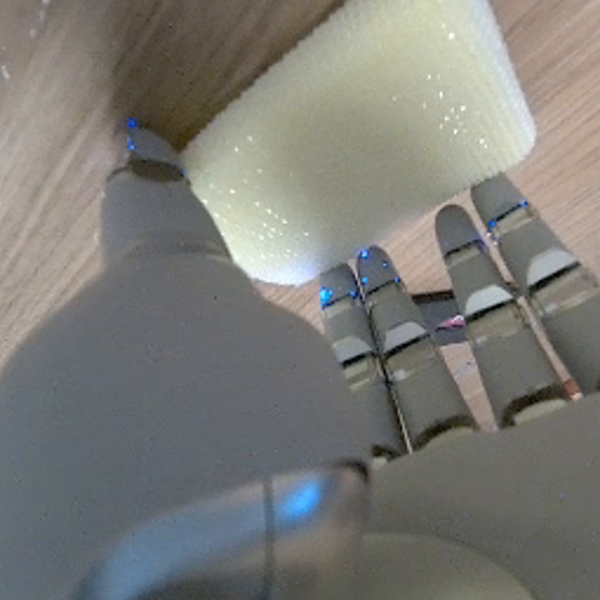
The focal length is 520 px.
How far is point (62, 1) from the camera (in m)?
0.10
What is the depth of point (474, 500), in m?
0.06
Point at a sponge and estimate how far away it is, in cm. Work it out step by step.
Location: (382, 118)
Edges: (310, 35), (411, 215)
Apparent size = √((411 - 310)² + (215 - 35)²) = 206 px
Actual size ≈ 4.8 cm
Depth = focal length × actual size / apparent size = 520 × 4.8 / 206 = 12.1 cm
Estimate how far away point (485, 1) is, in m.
0.12
